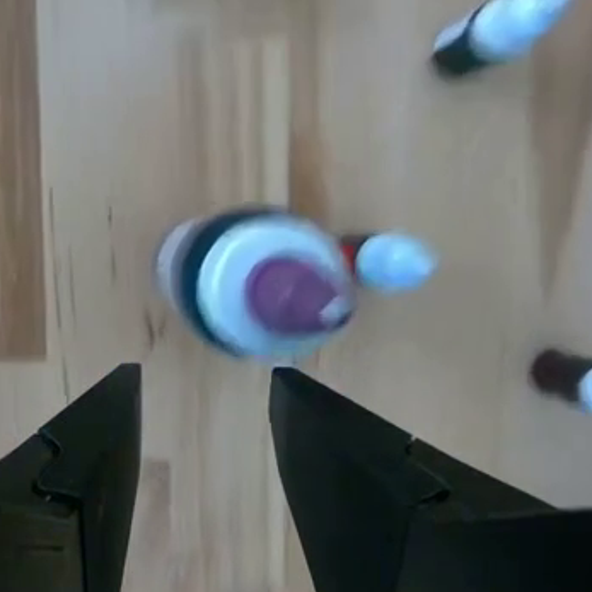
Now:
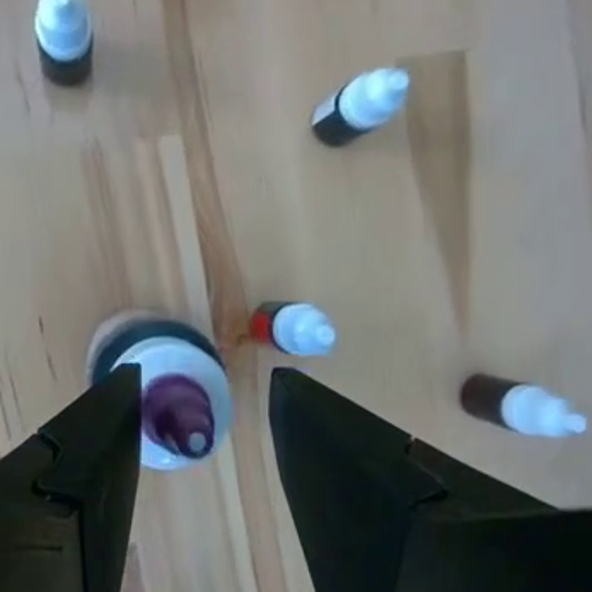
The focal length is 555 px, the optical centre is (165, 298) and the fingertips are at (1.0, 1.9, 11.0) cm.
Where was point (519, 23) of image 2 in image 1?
out of view
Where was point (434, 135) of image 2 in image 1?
[560, 79]
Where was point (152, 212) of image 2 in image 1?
[244, 117]
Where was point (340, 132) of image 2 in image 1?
[464, 60]
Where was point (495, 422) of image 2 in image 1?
[568, 400]
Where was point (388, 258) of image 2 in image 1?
[484, 207]
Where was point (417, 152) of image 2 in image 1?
[536, 97]
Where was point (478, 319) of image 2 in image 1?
[565, 291]
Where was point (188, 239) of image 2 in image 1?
[276, 153]
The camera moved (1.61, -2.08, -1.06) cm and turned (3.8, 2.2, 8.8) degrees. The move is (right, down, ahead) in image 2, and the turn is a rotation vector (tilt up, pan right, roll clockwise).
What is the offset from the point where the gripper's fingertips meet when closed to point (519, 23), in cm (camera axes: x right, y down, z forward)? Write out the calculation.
Match in image 1: out of view, so can't triangulate
Depth ≈ 23.2 cm
Right of the camera ≈ 15.0 cm
Down from the camera ≈ -11.7 cm
Offset = (right, down, depth) - fingertips = (15.0, -11.7, 23.2) - (1.0, 1.9, 11.0) = (14.0, -13.6, 12.2) cm
Between the fingers? no
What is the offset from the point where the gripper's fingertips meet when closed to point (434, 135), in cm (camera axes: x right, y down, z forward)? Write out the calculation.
Match in image 1: (560, 79)
Lens distortion: small
Without the rotation = (560, 79) rotated by (-3.8, -2.2, -8.8) degrees = (486, 72)
Parallax in y = 72 - 135 = -63 px
Pixels from centre = 72 - 298 = -226 px
Depth = (focal length · move down - pixels from centre · move ahead) / parallax = (555 · (-2.08) - (-226) · (-1.06)) / (-63) = (-1154.4 - 239.56) / (-63) = -1393.96 / (-63) = 22.1 cm
Right of the camera = (x - centre x) · depth / focal length = (434 - 165) · 22.1 / 555 = 10.7 cm
Down from the camera = (y - centre y) · depth / focal length = (135 - 298) · 22.1 / 555 = -6.5 cm
Offset = (right, down, depth) - fingertips = (10.7, -6.5, 22.1) - (1.0, 1.9, 11.0) = (9.7, -8.4, 11.1) cm
Between the fingers? no
